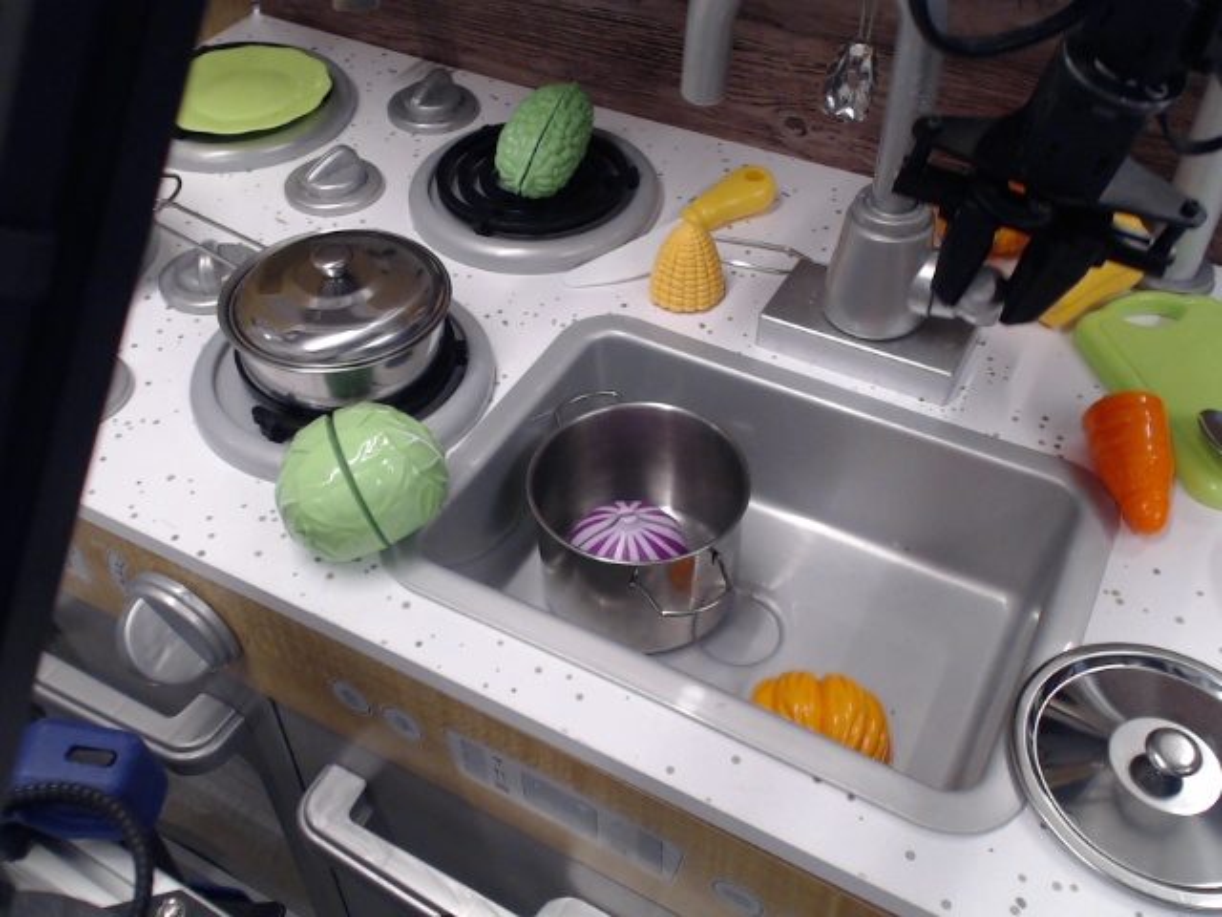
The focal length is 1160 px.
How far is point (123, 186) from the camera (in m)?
0.141
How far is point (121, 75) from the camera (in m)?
0.134
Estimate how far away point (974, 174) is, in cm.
41.5
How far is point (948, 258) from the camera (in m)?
0.435
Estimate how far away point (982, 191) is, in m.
0.415
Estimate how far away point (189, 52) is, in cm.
13.7
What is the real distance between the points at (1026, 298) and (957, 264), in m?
0.034
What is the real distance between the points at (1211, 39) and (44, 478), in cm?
33.0
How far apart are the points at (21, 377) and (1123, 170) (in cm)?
37.8
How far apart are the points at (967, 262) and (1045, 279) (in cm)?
2.9
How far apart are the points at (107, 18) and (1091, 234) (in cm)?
36.3
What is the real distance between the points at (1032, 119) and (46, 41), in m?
0.357
